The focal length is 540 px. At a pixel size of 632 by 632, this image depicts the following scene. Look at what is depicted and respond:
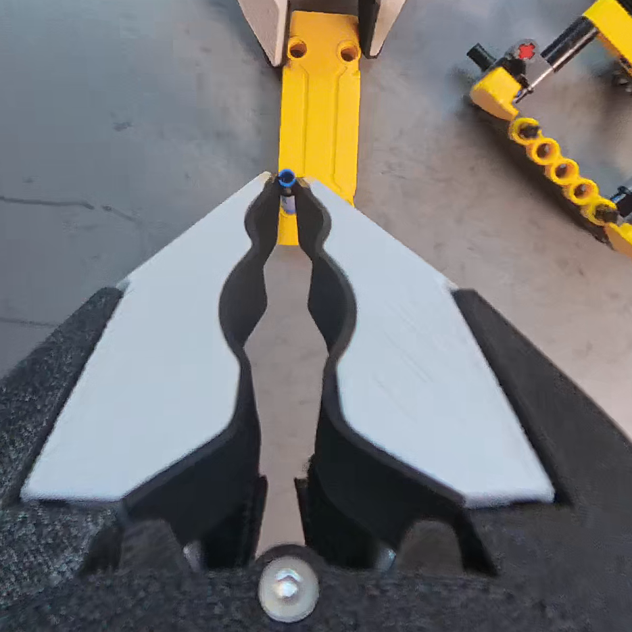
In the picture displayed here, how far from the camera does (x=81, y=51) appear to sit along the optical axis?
0.515 feet

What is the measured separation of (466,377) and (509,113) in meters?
0.108

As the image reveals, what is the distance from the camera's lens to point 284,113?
159mm

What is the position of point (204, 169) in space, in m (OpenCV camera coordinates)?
(-0.036, -0.048, 0.166)

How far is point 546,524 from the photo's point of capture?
0.218 ft

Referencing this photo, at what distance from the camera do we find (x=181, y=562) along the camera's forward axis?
61 millimetres

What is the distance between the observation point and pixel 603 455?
73mm

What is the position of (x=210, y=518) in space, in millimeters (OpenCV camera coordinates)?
(-14, 26, 77)

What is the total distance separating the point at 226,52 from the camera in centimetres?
16.2

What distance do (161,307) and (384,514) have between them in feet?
0.152

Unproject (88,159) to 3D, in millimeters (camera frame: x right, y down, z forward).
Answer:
(-72, -50, 162)

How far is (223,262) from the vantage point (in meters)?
0.100

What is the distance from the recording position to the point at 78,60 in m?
0.157

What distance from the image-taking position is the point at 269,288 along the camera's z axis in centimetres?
17.4
